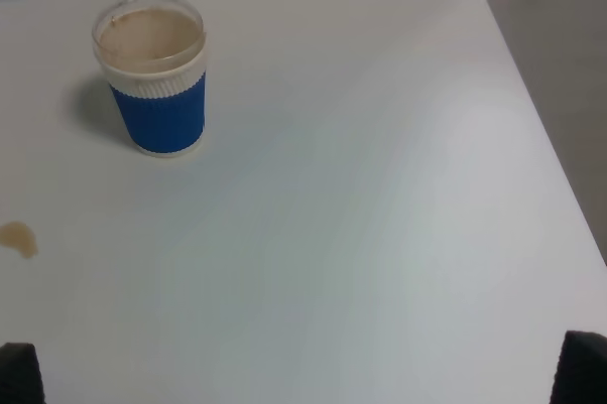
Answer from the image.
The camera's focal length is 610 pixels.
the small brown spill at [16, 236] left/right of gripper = Left.
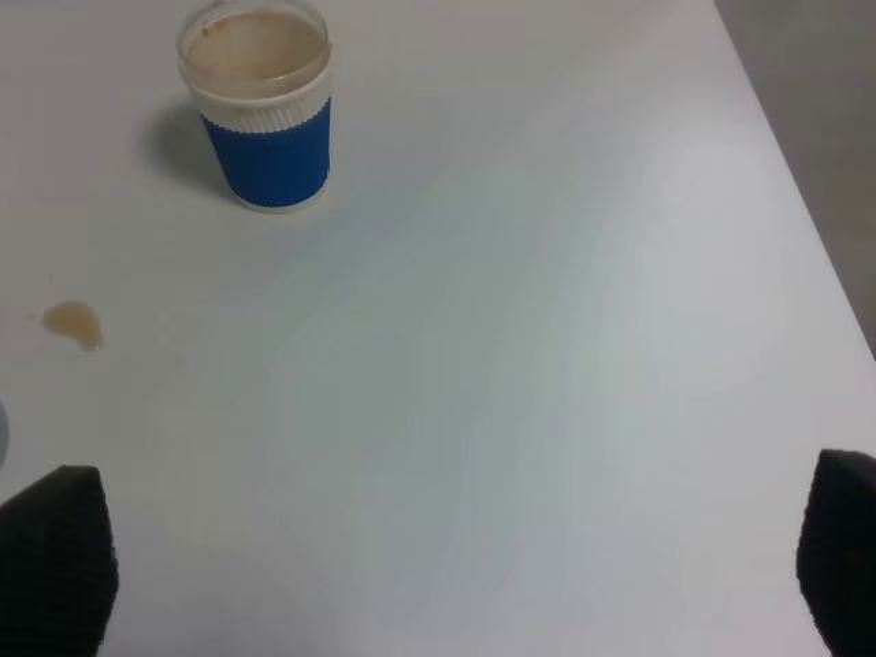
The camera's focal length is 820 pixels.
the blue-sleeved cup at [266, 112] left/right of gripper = Left.
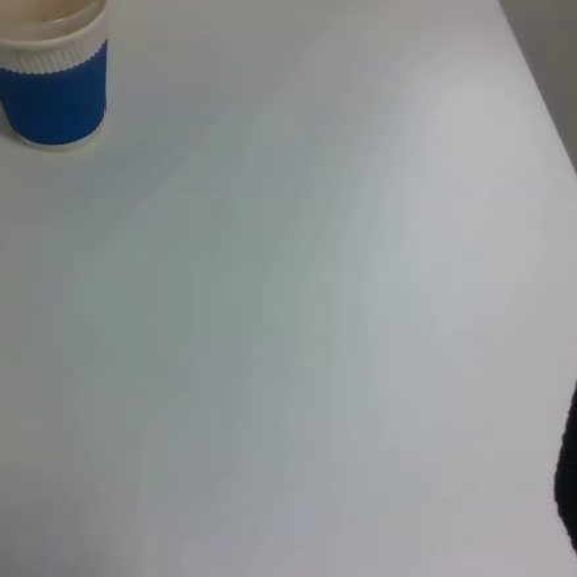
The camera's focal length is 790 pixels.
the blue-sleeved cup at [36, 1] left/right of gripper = Left.
